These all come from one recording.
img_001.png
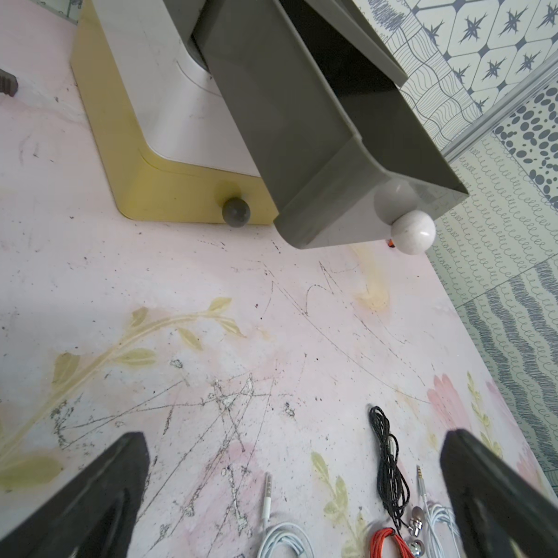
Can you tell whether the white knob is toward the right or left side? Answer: right
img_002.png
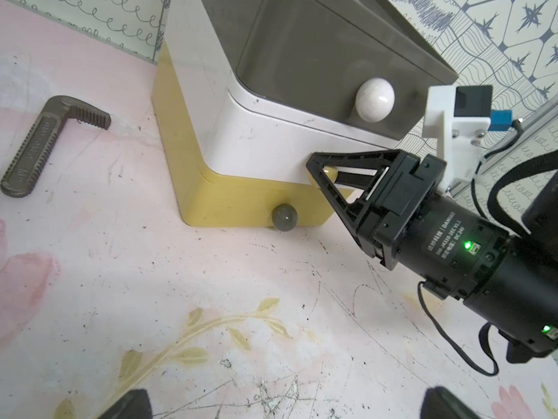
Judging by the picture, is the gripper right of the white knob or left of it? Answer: left
